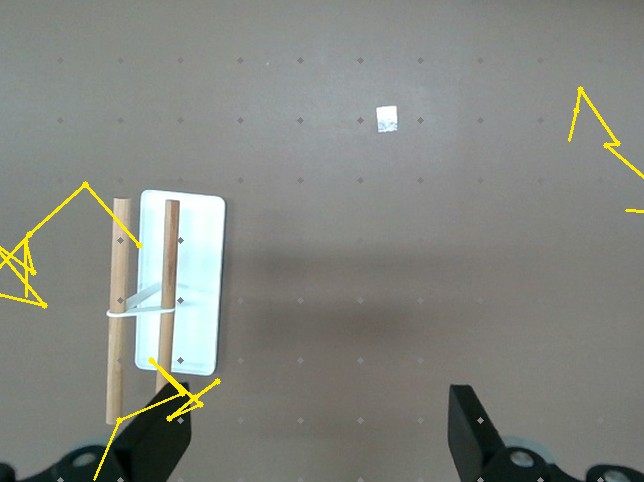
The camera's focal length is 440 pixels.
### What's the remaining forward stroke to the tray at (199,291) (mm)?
about 403 millimeters

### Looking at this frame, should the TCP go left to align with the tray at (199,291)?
yes

